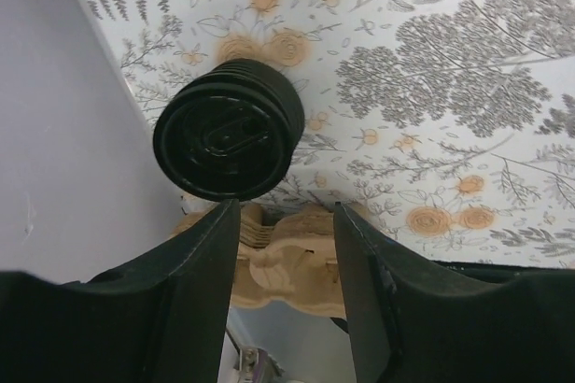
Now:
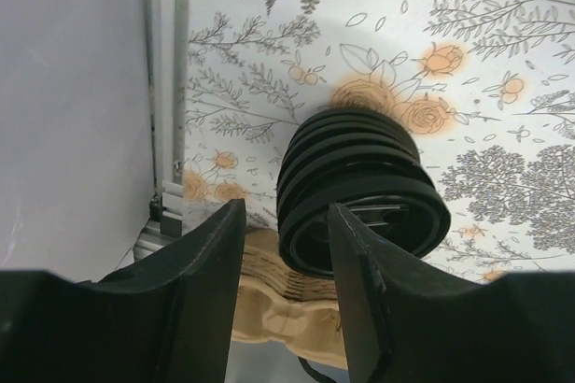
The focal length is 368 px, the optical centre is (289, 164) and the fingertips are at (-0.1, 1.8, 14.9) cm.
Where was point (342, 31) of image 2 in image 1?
[192, 12]
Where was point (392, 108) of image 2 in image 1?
[261, 53]
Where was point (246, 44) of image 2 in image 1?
[149, 52]
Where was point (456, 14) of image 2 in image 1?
out of view
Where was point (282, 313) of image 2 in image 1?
[260, 264]
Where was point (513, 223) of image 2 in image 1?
[436, 118]
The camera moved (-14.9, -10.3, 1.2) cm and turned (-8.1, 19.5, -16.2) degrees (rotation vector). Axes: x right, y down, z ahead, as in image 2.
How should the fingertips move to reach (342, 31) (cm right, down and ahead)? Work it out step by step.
Same point in image 1: (192, 12)
Lens distortion: small
Corrected for the turn = (192, 12) rotated by (8.1, -19.5, 16.2) degrees = (95, -130)
Parallax in x = 95 - 342 = -247 px
Pixels from centre = 95 - 289 = -194 px
Depth = (focal length * move right - pixels from centre * move ahead) / parallax = (368 * (-14.9) - (-194) * 1.2) / (-247) = (-5483.2 - (-232.8)) / (-247) = -5250.4 / (-247) = 21.3 cm
Right of the camera = (x - centre x) * depth / focal length = (342 - 289) * 21.3 / 368 = 3.1 cm
Down from the camera = (y - centre y) * depth / focal length = (31 - 164) * 21.3 / 368 = -7.7 cm
From the fingertips = (right, down, depth) - fingertips = (3.1, -7.7, 21.3) - (-0.1, 1.8, 14.9) = (3.2, -9.5, 6.4) cm
Would the fingertips close on that exact spot? no
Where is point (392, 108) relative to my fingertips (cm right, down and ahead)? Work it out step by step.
Same point in image 1: (261, 53)
Lens distortion: small
Corrected for the turn = (261, 53) rotated by (8.1, -19.5, 16.2) degrees = (169, -41)
Parallax in x = 169 - 392 = -223 px
Pixels from centre = 169 - 289 = -120 px
Depth = (focal length * move right - pixels from centre * move ahead) / parallax = (368 * (-14.9) - (-120) * 1.2) / (-223) = (-5483.2 - (-144)) / (-223) = -5339.2 / (-223) = 23.9 cm
Right of the camera = (x - centre x) * depth / focal length = (392 - 289) * 23.9 / 368 = 6.7 cm
Down from the camera = (y - centre y) * depth / focal length = (108 - 164) * 23.9 / 368 = -3.6 cm
From the fingertips = (right, down, depth) - fingertips = (6.7, -3.6, 23.9) - (-0.1, 1.8, 14.9) = (6.8, -5.4, 9.0) cm
Would the fingertips close on that exact spot? no
